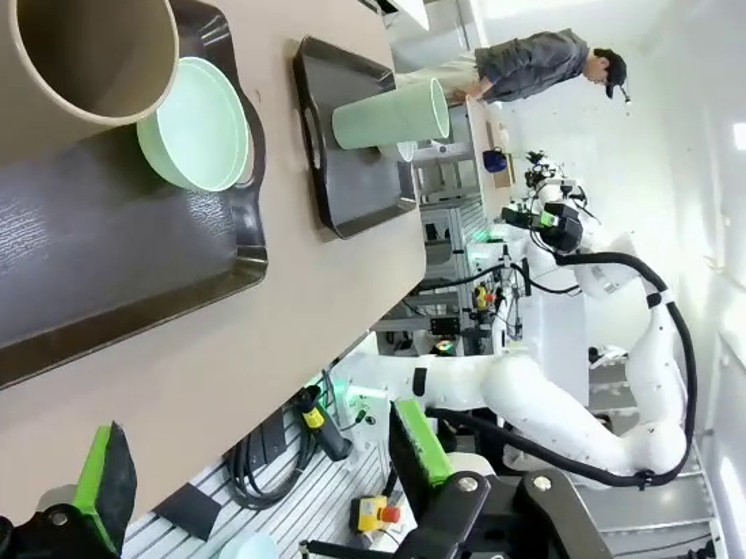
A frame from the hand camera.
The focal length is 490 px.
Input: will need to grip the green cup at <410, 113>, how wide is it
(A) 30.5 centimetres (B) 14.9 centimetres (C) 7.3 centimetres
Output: C
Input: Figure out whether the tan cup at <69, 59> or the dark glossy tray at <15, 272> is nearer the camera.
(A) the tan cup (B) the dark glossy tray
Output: A
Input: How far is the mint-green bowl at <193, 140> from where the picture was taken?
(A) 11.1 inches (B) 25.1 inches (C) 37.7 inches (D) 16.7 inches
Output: D
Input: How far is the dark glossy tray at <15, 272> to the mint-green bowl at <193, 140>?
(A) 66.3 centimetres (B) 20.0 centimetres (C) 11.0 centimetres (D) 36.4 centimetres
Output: B
